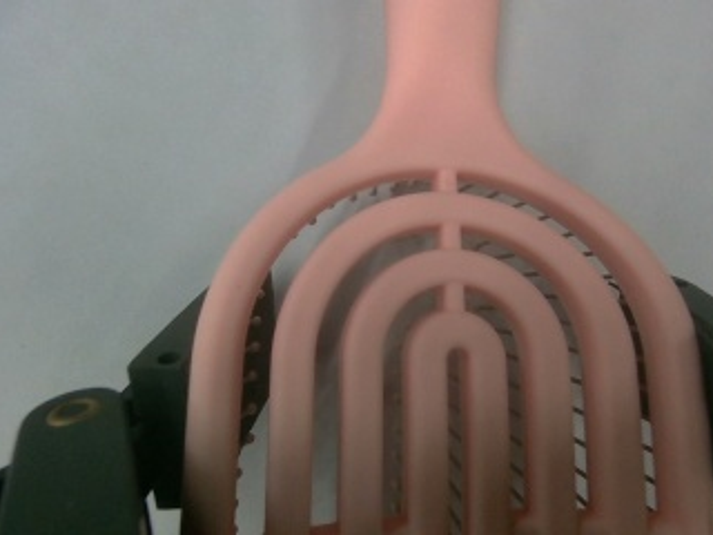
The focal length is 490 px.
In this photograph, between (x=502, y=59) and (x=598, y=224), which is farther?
(x=502, y=59)

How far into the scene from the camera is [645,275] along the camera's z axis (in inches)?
2.64

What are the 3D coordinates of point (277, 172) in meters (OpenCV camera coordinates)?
(-0.017, -0.021, 0.111)

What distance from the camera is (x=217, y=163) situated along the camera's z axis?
0.112 meters

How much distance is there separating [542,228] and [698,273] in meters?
0.062

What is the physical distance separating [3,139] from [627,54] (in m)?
0.145

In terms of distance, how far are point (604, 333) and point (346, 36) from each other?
0.286ft

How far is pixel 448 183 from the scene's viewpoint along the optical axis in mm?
71

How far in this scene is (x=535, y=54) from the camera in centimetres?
10.9

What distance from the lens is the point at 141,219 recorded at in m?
0.112

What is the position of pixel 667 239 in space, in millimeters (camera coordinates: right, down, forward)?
(71, -6, 104)

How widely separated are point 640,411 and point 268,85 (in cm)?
9.9

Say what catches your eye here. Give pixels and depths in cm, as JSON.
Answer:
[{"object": "hairbrush", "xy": [451, 335], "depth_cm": 6.3}]

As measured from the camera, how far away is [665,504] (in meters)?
0.062

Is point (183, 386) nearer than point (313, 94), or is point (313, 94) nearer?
point (183, 386)

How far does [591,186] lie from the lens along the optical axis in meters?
0.106

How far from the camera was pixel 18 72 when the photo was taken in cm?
11.7
